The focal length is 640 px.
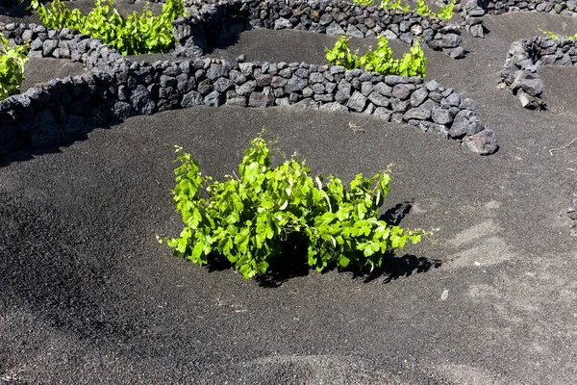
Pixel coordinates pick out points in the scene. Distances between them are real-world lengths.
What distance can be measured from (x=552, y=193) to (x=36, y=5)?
1204 cm

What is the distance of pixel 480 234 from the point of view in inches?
302

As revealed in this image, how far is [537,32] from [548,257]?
13.8 meters

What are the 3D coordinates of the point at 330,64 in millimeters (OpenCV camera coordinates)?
(805, -2452, 12320)

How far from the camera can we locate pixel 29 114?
8.98m

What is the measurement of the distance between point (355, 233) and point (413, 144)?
14.0 ft

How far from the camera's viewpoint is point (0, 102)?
28.6 ft

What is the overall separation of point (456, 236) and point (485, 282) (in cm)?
114

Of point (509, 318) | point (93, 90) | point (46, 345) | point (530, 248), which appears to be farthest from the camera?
point (93, 90)

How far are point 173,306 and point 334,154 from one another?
4.38 m

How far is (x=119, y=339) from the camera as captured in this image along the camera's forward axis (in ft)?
18.1

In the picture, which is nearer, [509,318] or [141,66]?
[509,318]

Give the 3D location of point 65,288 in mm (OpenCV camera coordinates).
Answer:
(-2197, 944, 6320)

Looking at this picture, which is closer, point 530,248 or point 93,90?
point 530,248

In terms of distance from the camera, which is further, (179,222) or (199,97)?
(199,97)

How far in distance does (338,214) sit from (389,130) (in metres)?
4.58

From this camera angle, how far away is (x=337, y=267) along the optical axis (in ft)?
23.2

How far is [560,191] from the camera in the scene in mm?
8680

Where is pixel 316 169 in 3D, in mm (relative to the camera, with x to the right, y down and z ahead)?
(426, -339, 9609)

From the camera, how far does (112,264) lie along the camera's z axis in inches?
279

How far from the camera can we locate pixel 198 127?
10.4m

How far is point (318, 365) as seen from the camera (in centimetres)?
513

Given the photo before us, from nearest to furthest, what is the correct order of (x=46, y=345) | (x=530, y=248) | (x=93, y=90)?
(x=46, y=345)
(x=530, y=248)
(x=93, y=90)
